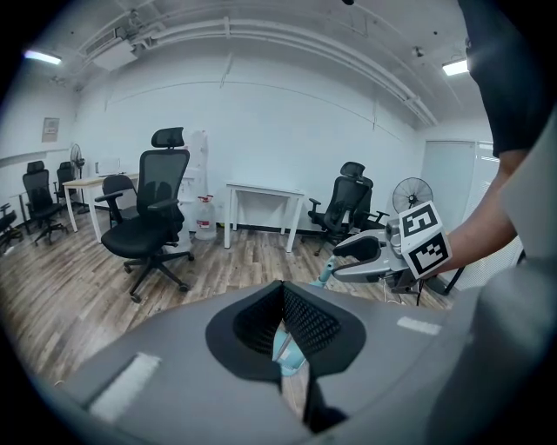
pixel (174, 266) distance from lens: 97 cm.
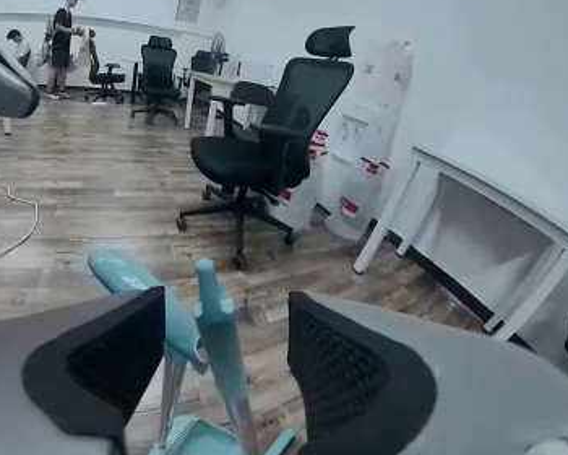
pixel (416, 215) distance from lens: 158 cm.
